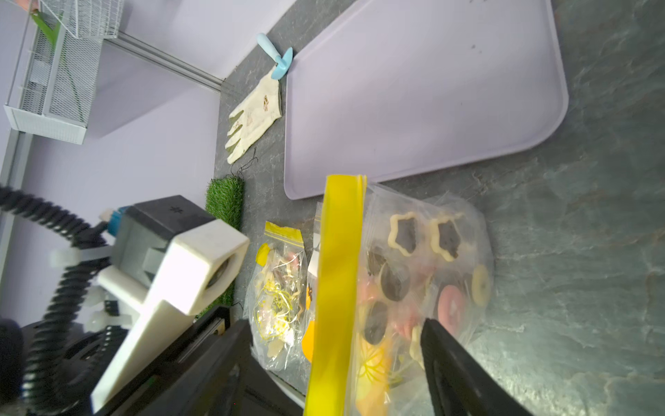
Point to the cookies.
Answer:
(406, 238)

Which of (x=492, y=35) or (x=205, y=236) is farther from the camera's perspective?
(x=492, y=35)

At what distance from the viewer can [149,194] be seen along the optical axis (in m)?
0.654

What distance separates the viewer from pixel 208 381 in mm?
66

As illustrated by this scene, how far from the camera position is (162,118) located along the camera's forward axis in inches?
27.53

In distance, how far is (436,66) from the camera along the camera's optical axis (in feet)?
0.881

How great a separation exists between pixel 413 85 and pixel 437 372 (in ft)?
0.935

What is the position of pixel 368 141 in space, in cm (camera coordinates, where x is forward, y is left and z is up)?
(32.5, -4.8, 7.8)

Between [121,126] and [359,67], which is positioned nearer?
[359,67]

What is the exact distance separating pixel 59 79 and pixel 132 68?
0.237 metres

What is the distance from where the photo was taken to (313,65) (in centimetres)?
43.0

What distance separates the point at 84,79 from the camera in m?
0.488

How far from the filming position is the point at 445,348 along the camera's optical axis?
3.04 inches

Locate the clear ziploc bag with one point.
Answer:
(458,222)

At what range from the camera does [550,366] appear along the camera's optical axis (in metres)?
0.182

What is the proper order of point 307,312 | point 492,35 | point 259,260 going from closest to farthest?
point 492,35, point 307,312, point 259,260

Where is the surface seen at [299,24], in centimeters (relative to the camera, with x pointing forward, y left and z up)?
(48.6, 7.2, 34.5)

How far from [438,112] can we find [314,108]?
0.730 ft

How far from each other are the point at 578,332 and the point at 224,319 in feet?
0.836
